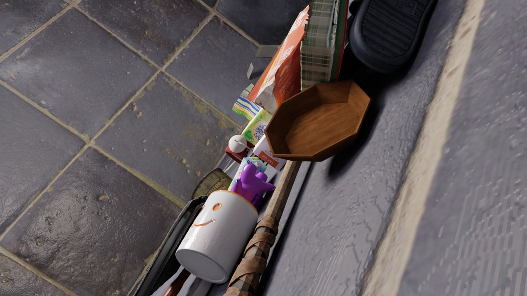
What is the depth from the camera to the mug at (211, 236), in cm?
53.9
